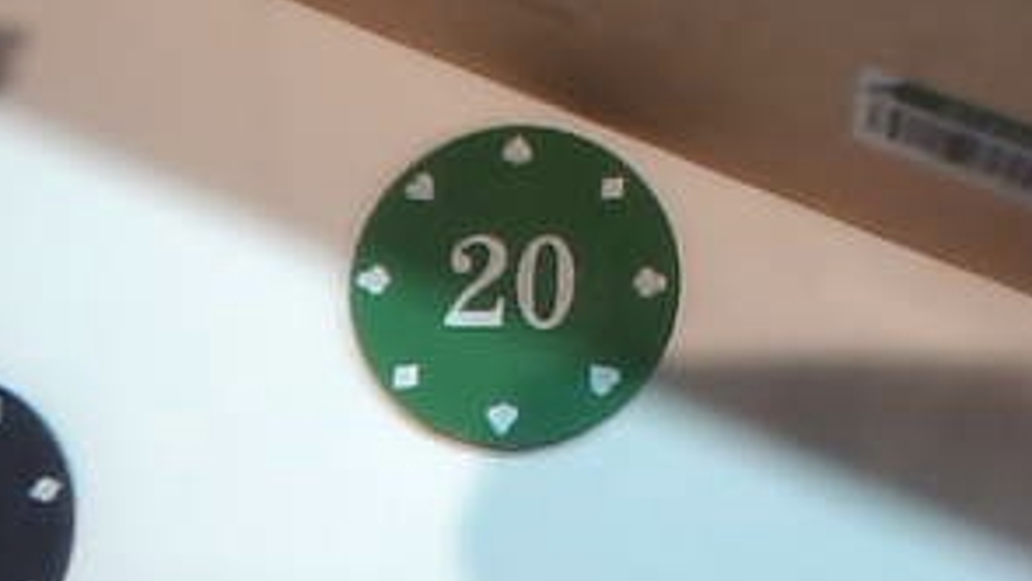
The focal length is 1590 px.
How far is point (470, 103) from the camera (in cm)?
19.3
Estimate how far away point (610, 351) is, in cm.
18.0
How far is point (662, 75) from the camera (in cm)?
16.8
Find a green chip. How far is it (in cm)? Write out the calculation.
Position in the image: (519, 253)
Opposite edges: (351, 287), (676, 287)
Apparent size = 676 - 351 = 325 px
Actual size ≈ 3.8 cm
Depth = focal length × actual size / apparent size = 1590 × 3.8 / 325 = 18.6 cm
